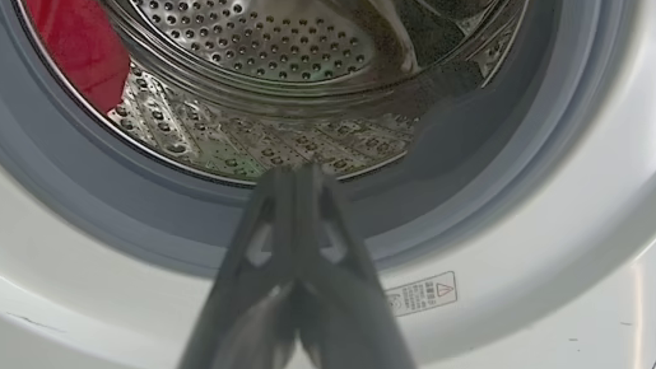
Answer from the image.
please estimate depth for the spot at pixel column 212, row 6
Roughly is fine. 28 in
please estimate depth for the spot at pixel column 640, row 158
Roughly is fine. 13 in
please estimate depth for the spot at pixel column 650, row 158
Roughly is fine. 13 in
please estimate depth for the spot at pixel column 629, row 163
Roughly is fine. 14 in
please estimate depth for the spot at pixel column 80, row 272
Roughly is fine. 16 in
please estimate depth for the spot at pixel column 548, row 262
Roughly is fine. 15 in
